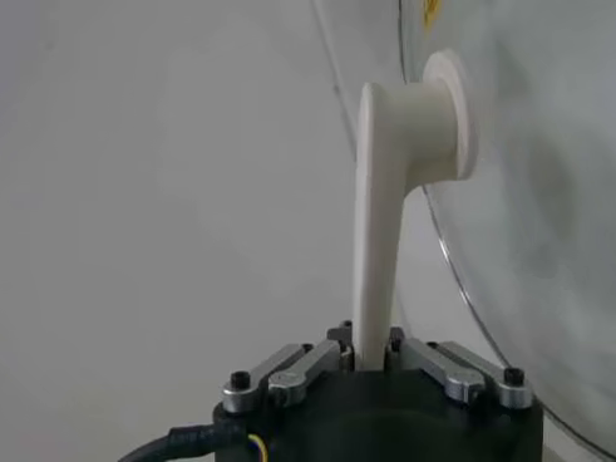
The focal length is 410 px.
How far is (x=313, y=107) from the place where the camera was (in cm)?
54.0

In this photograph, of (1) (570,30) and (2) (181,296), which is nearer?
(1) (570,30)

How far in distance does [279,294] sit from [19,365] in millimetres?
312

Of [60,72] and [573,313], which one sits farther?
[60,72]

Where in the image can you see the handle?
[377,237]

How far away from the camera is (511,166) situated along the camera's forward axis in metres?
0.214

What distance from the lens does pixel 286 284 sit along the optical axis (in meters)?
0.533

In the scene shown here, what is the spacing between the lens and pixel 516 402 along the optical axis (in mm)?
144

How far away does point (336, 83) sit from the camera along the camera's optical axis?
1.751ft

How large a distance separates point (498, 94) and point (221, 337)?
43.3 cm

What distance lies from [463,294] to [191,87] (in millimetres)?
408

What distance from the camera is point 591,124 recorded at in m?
0.155

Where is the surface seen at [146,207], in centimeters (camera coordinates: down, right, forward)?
(-2.8, -19.6, 52.1)

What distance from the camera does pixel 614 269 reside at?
16.4 centimetres

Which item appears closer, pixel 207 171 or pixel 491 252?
pixel 491 252

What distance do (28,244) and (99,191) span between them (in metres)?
0.101

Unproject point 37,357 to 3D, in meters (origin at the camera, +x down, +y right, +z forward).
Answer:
(0.149, -0.319, 0.510)

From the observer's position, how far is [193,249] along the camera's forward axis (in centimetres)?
52.5
